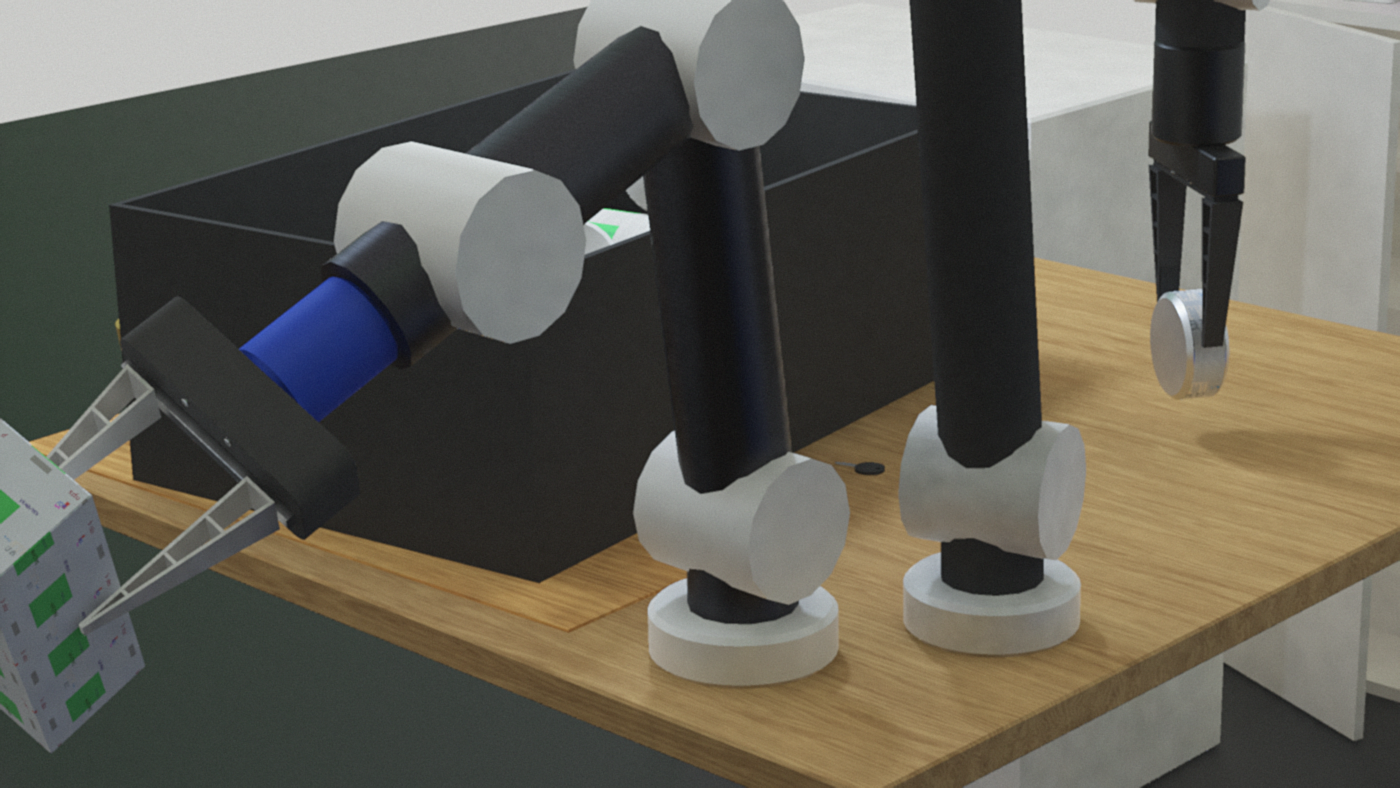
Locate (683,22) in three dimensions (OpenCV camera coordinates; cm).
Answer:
(-1.0, -21.8, 167.3)

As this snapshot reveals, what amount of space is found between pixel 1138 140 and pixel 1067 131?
135 millimetres

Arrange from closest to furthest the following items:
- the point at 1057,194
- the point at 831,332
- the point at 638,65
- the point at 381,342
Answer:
the point at 381,342, the point at 638,65, the point at 831,332, the point at 1057,194

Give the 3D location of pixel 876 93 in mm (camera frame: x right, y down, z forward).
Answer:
(196, -333, 3168)

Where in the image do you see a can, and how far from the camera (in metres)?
(1185, 349), 2.202 metres

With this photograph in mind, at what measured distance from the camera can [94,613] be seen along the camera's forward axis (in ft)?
4.757

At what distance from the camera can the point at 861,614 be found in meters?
1.935

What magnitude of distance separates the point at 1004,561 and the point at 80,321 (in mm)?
3844

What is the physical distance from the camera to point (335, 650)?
12.818 feet

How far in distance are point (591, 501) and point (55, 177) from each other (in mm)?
4777

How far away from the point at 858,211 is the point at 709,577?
52.2 centimetres

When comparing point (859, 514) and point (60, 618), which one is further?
point (859, 514)

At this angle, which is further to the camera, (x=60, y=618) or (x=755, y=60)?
(x=755, y=60)

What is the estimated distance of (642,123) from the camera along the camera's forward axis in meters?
1.641

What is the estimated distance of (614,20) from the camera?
1.709m

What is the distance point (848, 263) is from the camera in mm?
2266

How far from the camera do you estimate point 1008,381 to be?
5.945ft

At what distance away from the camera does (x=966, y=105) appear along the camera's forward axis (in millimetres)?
1726
